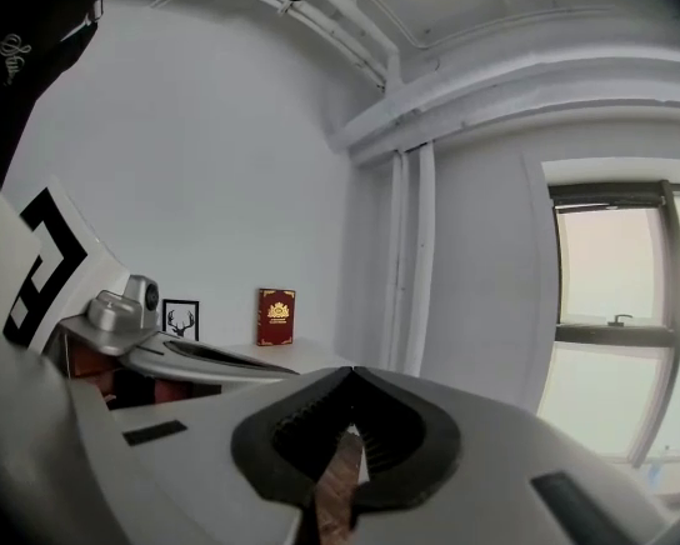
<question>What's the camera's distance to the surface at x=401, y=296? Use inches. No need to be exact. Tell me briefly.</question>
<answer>Depth: 38 inches.</answer>
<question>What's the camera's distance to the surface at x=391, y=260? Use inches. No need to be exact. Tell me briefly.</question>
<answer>Depth: 41 inches.</answer>
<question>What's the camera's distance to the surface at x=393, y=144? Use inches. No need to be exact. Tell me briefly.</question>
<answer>Depth: 40 inches.</answer>
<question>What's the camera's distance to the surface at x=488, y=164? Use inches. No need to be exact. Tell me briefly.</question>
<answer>Depth: 31 inches.</answer>
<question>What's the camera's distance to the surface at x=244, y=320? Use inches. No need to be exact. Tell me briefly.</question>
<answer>Depth: 33 inches.</answer>
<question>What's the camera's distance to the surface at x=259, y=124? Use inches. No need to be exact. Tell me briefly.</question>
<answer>Depth: 33 inches.</answer>
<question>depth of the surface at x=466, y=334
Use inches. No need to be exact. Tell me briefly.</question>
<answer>About 33 inches.</answer>
